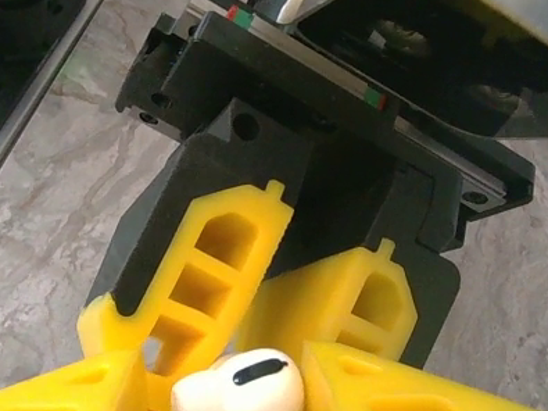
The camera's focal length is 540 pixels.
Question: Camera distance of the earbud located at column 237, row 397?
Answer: I'd estimate 9.0 cm.

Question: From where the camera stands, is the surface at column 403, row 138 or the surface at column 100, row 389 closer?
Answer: The surface at column 100, row 389 sits closer.

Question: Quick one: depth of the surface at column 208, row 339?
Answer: 10.7 cm from the camera.

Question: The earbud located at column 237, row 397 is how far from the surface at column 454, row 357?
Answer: ~39.5 cm

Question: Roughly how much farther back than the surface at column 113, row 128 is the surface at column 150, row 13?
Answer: Looks like 8.7 cm.

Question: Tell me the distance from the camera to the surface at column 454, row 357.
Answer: I'd say 44.7 cm.

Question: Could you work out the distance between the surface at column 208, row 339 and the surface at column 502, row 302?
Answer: Approximately 44.4 cm.

